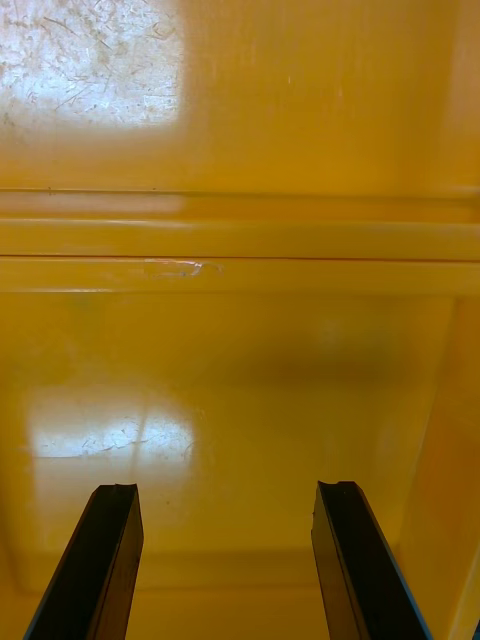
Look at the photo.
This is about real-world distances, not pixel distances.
Next, the distance between the point at column 126, row 251 and the point at column 464, row 92. Answer in a sentence.
I get 186 mm.
Find a yellow bin and give the pixel.
column 241, row 380
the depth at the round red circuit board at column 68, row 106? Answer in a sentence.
The camera can't see the round red circuit board from here.
